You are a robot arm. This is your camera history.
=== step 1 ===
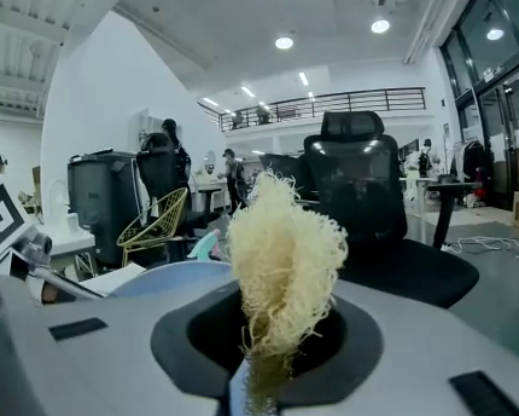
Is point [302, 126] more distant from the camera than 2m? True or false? True.
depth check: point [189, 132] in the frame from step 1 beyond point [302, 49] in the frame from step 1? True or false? False.
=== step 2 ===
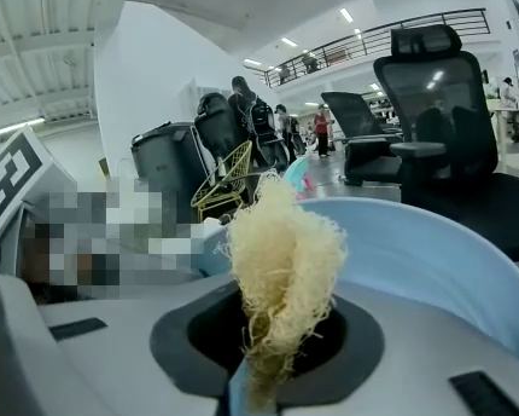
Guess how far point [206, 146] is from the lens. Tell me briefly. Somewhere near 1.45m.
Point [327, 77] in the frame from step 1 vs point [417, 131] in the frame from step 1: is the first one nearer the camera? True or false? False.
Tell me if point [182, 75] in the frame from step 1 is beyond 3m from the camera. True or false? True.
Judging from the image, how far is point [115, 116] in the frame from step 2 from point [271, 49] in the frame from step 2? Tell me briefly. It comes to 5.87m.
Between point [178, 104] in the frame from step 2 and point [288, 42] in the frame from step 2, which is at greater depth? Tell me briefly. point [288, 42] in the frame from step 2
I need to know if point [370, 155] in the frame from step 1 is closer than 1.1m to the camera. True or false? True.
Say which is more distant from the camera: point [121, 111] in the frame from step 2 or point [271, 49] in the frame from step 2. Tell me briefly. point [271, 49] in the frame from step 2
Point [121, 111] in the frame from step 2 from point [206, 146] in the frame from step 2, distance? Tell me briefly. It's about 1.14m.
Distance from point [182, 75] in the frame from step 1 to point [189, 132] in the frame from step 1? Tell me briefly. Looks like 3.61m.
